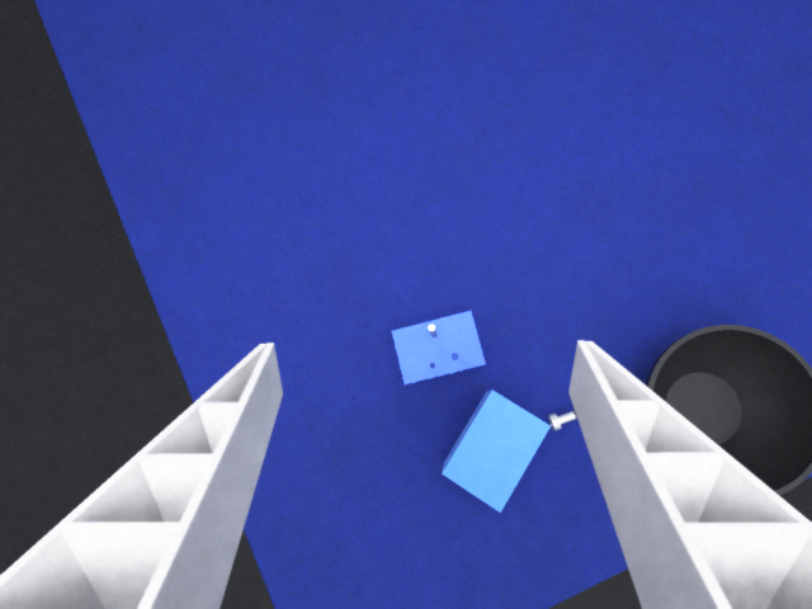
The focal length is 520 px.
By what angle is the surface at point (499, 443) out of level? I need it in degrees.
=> 0 deg
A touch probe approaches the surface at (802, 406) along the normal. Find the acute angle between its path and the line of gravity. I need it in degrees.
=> 72 deg
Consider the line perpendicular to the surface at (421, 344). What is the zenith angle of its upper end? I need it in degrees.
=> 0 deg
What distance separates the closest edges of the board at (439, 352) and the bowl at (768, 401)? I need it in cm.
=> 10.4 centimetres
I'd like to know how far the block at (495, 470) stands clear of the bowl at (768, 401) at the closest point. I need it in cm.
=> 6.1 centimetres
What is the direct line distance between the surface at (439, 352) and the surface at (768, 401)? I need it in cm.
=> 22.0 centimetres
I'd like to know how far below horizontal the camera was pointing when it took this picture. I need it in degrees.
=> 78 deg
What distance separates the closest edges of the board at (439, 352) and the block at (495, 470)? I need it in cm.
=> 1.8 centimetres
